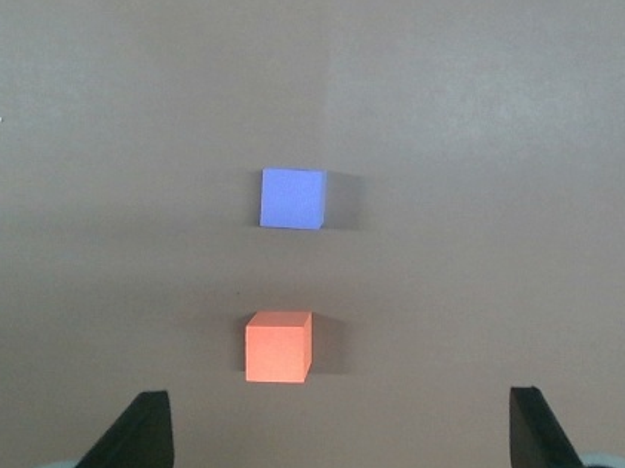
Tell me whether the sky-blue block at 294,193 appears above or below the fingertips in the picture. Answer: Above.
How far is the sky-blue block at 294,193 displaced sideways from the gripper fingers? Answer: Left: 2.8 inches.
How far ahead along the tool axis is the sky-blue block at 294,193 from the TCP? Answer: 16.9 inches.
